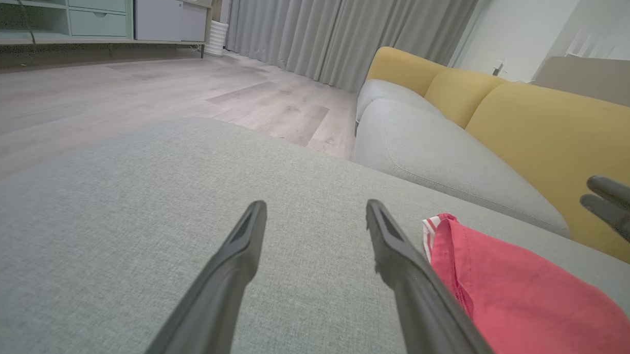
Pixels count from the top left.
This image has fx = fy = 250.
Quick one: the spot at pixel [546, 16] or the spot at pixel [492, 35], which is farther out from the camera?
Answer: spot at pixel [492, 35]
If you measured from the camera, would the spot at pixel [543, 240] or the spot at pixel [558, 135] be closer?
Answer: spot at pixel [543, 240]
Is it the spot at pixel [348, 23] or the spot at pixel [137, 248] that's farther from the camera?
Answer: spot at pixel [348, 23]
Distance between the spot at pixel [348, 23] and the spot at pixel [558, 135] please
Answer in inches. Leave out the unit.
Answer: 121.5
What's the distance from my viewpoint to the spot at pixel [177, 160]? Answer in inches. Leave out the unit.
Answer: 12.2
